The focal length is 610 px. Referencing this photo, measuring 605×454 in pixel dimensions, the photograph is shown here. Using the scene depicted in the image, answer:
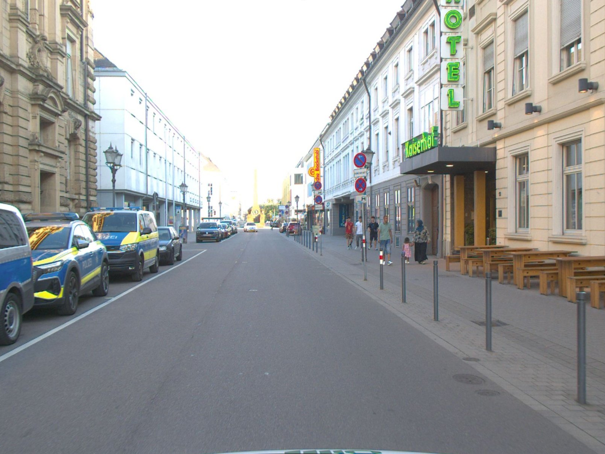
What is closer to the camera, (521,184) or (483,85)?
(521,184)

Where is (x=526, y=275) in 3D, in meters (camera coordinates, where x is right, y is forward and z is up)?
(5.31, 14.47, -1.10)

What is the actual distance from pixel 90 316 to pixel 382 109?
30.8 m

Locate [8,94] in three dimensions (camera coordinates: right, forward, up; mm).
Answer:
(-11413, 23632, 4886)

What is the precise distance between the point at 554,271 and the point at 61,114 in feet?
75.4

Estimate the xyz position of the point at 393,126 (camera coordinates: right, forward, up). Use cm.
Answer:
(530, 3548, 556)

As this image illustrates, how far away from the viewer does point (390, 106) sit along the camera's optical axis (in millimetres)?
35576

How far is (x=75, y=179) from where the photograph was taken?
33.1 m

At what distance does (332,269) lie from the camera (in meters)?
20.3

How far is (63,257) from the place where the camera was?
34.9 feet

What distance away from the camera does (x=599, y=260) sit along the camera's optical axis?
40.3 feet

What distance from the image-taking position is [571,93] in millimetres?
14918

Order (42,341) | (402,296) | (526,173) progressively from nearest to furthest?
(42,341) → (402,296) → (526,173)

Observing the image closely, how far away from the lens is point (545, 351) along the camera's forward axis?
25.3 ft

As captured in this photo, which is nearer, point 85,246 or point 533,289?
point 85,246

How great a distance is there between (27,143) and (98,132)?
18.5 meters

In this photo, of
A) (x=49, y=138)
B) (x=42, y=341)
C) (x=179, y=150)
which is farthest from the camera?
(x=179, y=150)

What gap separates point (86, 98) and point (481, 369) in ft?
105

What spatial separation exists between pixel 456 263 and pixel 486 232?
13.0ft

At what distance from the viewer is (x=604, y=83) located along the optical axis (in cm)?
1343

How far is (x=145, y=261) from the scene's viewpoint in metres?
17.3

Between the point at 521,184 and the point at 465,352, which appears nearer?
the point at 465,352

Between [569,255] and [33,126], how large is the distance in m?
21.7
